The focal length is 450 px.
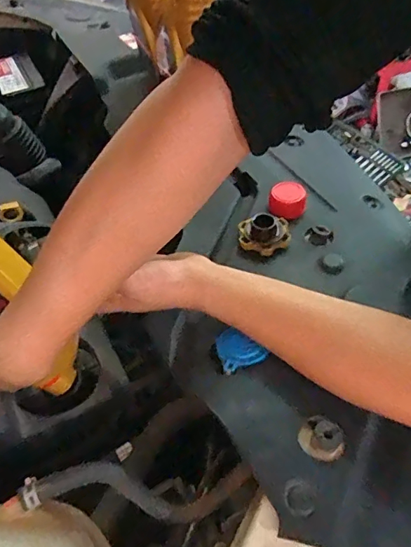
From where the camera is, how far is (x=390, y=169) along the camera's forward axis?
204.9 cm

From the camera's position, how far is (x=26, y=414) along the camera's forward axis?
502 millimetres

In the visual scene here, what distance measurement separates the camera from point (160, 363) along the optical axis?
549mm

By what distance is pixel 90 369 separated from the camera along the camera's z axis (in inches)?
21.35

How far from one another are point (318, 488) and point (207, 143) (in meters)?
0.260

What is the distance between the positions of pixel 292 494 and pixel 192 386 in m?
0.128

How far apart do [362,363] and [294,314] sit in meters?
0.072

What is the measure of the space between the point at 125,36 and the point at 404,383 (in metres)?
0.875

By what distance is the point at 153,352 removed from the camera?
563 millimetres

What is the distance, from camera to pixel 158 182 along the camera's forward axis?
29.5cm

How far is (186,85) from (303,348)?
8.57 inches

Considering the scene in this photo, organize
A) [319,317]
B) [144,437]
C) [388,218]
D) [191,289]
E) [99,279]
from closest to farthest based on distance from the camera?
[99,279] → [319,317] → [191,289] → [144,437] → [388,218]

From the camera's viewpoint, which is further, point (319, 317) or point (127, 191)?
point (319, 317)

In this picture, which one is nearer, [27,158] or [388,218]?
[388,218]

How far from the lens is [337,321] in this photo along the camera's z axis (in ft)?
1.213

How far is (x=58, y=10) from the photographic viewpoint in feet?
3.612

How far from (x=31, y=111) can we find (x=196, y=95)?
786 millimetres

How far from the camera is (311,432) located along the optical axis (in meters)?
0.356

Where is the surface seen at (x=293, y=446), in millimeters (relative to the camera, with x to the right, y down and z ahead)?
(70, 138, 354)

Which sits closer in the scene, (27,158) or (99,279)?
(99,279)

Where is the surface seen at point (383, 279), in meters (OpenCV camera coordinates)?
(0.197, 0.007, 0.493)

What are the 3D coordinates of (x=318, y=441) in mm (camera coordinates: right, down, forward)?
(88, 131, 347)

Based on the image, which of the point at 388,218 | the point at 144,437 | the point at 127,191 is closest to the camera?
the point at 127,191
